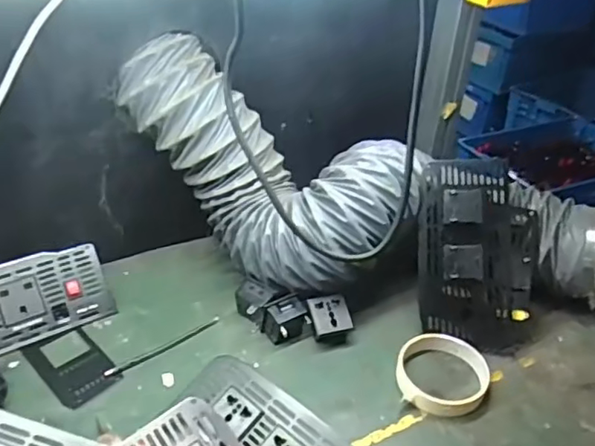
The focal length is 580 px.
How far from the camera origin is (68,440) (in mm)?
439

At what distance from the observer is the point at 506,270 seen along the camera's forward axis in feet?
1.927

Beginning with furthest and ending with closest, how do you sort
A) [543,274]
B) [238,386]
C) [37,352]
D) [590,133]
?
[590,133]
[543,274]
[37,352]
[238,386]

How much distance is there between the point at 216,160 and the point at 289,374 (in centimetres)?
22.6

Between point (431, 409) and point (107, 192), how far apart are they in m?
0.407

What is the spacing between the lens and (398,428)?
507 millimetres

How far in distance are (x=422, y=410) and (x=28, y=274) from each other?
0.403 metres

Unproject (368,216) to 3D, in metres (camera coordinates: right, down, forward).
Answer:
(0.067, -0.006, 0.550)

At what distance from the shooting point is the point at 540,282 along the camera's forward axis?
0.619 meters

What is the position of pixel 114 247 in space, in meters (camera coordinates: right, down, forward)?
(-0.218, 0.030, 0.688)

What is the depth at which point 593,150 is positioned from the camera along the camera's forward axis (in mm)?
2070

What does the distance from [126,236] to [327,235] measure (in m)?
0.267

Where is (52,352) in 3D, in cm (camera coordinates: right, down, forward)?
(-23.7, 12.5, 55.9)

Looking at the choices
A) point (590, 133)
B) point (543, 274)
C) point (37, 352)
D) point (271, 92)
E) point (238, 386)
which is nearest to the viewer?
point (238, 386)

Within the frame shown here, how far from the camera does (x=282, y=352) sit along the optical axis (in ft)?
1.876

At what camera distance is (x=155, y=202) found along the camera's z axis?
0.678 m

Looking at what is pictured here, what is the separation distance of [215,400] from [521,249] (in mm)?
347

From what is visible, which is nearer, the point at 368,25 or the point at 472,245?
the point at 472,245

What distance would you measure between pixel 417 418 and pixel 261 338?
0.169 m

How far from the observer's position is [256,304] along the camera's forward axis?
588 millimetres

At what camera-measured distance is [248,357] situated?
1.845 ft

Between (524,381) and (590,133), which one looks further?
(590,133)

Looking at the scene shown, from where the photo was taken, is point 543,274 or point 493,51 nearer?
point 543,274
